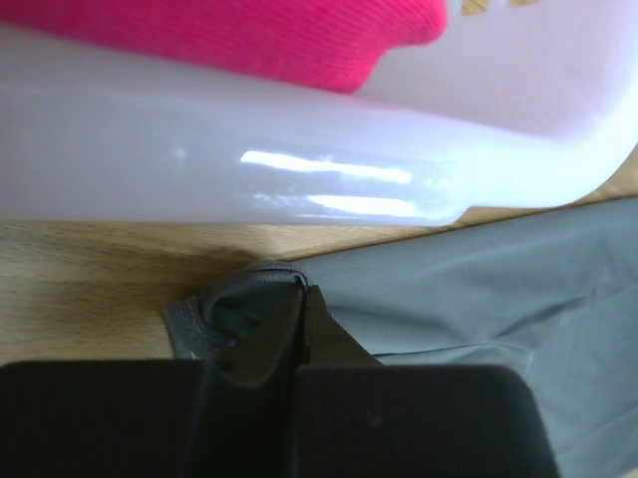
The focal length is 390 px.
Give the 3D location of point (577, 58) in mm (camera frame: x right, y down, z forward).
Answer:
(60, -44, 91)

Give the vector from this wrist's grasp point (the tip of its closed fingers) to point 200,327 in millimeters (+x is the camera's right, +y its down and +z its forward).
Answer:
(-42, 14, 5)

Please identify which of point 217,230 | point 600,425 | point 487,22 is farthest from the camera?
point 600,425

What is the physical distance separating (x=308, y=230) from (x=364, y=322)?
0.059m

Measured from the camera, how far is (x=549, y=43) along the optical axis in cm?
9.5

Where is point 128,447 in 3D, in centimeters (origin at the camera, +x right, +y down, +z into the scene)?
(-1.5, 1.5, 2.9)

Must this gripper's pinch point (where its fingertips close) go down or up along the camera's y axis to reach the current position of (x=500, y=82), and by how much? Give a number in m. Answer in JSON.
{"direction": "up", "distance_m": 0.060}

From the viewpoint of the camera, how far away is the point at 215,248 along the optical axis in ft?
0.505

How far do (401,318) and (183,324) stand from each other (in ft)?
0.367

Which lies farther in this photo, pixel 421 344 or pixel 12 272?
pixel 421 344

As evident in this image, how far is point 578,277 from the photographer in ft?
0.956

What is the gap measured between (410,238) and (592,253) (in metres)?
0.182

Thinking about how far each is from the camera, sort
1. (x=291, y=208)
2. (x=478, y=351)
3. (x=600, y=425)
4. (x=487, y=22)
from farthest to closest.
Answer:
(x=600, y=425) → (x=478, y=351) → (x=487, y=22) → (x=291, y=208)

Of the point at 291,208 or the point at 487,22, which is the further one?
the point at 487,22

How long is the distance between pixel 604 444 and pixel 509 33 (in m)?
0.470

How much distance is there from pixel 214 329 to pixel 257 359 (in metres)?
0.085

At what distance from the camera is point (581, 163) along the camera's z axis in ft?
0.263

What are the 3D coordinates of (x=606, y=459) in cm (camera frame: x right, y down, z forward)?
(30.2, 22.9, 40.9)

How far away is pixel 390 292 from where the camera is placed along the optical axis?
0.659 feet

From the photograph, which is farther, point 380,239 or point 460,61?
point 380,239

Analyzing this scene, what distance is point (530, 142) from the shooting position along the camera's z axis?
0.071 metres

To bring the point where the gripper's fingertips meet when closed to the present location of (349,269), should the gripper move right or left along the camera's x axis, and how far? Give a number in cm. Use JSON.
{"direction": "right", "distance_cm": 2.0}

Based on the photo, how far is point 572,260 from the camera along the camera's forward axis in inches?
11.11

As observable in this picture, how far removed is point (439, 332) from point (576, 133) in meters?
0.161

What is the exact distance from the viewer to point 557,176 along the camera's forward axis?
0.252 ft

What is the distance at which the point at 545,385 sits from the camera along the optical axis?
0.310 meters

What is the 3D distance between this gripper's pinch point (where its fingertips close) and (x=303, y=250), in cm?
3.0
